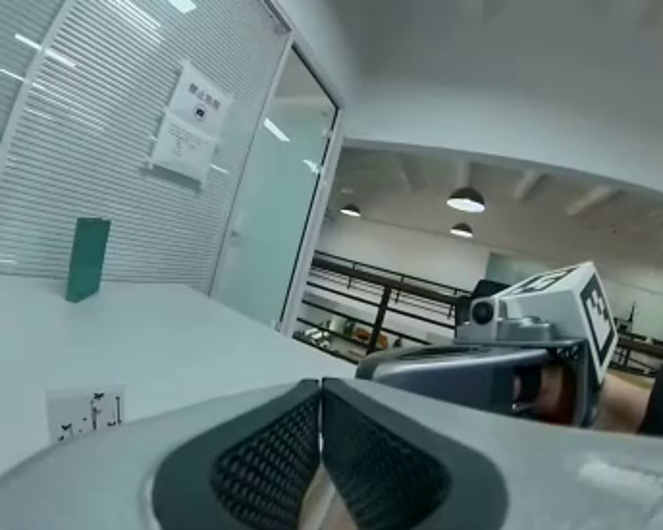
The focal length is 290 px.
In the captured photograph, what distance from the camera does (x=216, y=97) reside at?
123.3 cm

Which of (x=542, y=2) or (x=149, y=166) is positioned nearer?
(x=149, y=166)

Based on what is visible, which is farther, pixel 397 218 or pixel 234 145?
pixel 397 218

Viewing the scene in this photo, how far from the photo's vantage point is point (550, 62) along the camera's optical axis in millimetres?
1865

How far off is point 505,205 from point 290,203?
4139 millimetres

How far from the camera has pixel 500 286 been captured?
189.6 cm

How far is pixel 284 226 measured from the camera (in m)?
2.142

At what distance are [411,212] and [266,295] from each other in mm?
3425

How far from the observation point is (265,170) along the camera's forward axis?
1.772 meters

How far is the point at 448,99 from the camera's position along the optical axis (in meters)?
2.214

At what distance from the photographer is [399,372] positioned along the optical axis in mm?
123

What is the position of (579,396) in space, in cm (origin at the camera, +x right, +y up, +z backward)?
(14.7, -8.1, -13.8)

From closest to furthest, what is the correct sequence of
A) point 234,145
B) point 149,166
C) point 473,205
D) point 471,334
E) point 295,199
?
point 471,334 → point 149,166 → point 234,145 → point 295,199 → point 473,205

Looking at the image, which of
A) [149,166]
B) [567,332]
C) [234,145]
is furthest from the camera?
[234,145]

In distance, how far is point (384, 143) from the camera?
241.8 centimetres

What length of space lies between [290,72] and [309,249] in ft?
4.606

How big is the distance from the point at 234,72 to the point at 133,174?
0.758 metres

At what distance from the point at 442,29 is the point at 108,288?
131.45 inches

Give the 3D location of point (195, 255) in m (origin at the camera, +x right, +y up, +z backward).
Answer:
(-0.698, 0.042, -1.417)

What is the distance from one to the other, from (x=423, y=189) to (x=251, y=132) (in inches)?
152.92

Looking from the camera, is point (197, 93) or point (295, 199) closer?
point (197, 93)

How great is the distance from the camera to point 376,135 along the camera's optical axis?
2.427 m

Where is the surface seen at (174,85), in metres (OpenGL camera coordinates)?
(-0.675, 0.760, -1.021)
